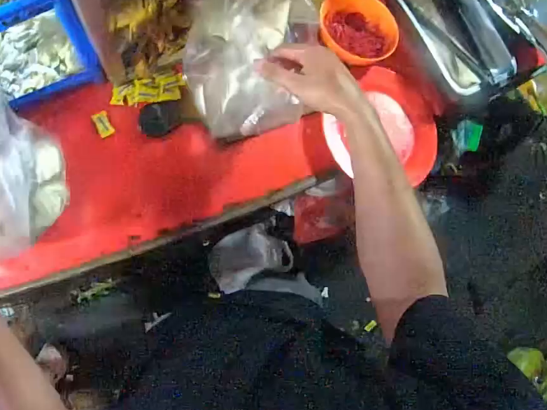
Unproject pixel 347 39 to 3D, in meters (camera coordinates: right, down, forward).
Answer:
(0.149, -0.294, 0.668)

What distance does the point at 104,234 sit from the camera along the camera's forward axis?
0.572 metres

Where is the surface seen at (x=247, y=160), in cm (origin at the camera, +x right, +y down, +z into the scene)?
(-4.3, -7.2, 63.4)

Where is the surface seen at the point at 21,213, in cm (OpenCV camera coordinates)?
(-33.9, 1.9, 45.5)

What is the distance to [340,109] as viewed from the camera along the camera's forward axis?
43.5 cm

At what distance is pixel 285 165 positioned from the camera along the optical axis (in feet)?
2.130

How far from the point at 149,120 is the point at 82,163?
0.426ft

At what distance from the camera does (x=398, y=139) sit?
65.5 centimetres

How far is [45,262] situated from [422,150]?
674 millimetres

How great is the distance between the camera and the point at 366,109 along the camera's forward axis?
1.409 ft

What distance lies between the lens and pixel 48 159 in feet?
1.642

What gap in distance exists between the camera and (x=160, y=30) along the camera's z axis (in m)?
0.568

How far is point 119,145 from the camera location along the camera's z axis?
1.914 ft

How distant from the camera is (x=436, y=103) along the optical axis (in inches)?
27.70
